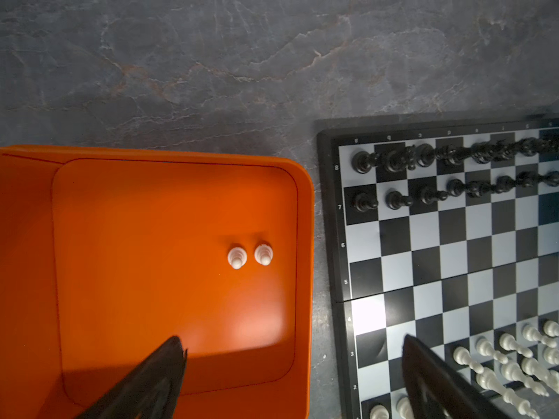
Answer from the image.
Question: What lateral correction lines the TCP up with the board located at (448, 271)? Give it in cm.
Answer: It's 15.5 centimeters right.

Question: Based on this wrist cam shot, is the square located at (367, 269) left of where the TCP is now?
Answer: No

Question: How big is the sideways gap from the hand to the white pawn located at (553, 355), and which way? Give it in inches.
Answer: Roughly 11.4 inches right for the white pawn located at (553, 355).

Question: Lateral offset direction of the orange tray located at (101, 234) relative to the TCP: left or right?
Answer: Left!

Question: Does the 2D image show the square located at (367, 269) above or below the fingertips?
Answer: The square located at (367, 269) appears above the fingertips in the 2D image.

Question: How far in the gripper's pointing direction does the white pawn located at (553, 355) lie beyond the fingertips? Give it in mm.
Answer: Around 101 millimeters forward.

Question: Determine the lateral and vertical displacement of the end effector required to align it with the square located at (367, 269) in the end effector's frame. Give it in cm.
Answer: The sideways and vertical offset from the gripper's axis to the square located at (367, 269) is 6.9 centimeters right and 5.1 centimeters down.

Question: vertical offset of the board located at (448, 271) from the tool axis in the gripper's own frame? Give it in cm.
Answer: The up/down move of the end effector in its own frame that lines it up with the board located at (448, 271) is 6.4 centimeters down.

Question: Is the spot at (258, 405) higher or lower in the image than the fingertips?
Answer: The spot at (258, 405) is lower in the image.

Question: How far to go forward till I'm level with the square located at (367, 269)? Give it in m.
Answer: I'd say 0.106 meters.

